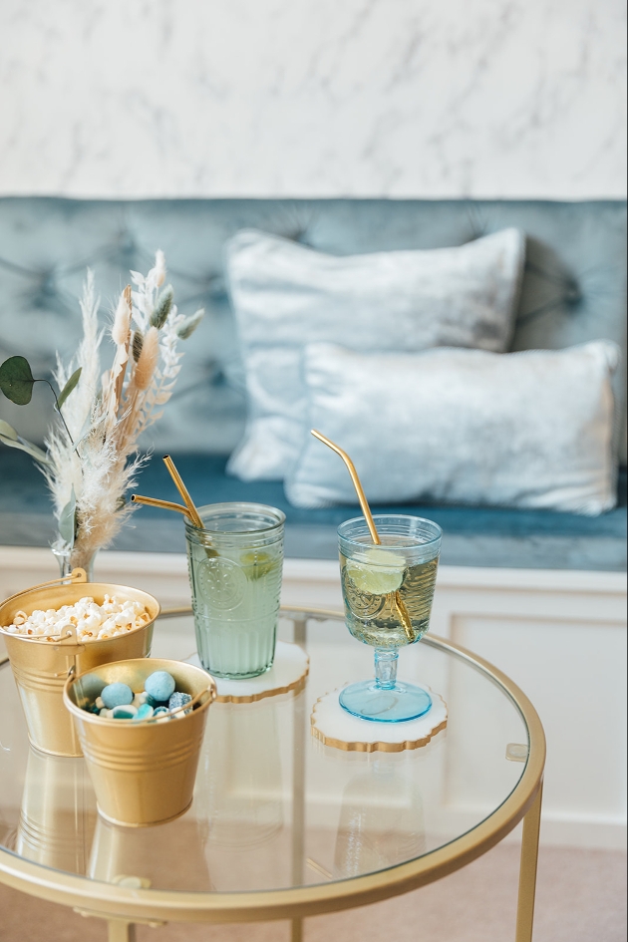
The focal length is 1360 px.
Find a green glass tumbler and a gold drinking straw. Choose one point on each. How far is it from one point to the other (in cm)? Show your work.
Green glass tumbler: pixel (235, 585), depth ≈ 112.2 cm
Gold drinking straw: pixel (371, 524), depth ≈ 110.4 cm
Offset across the image ≈ 12.2 cm
Depth offset = 112.2 - 110.4 = 1.8 cm
Distance = √(offset across the image² + depth offset²) = √(12.2² + 1.8²) = 12.3 cm
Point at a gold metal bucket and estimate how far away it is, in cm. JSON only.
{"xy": [144, 746], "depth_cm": 92.1}
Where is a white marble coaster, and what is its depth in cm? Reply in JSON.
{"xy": [373, 731], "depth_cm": 108.2}
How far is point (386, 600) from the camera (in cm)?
107.5
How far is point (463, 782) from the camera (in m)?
1.066
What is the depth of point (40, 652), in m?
1.015
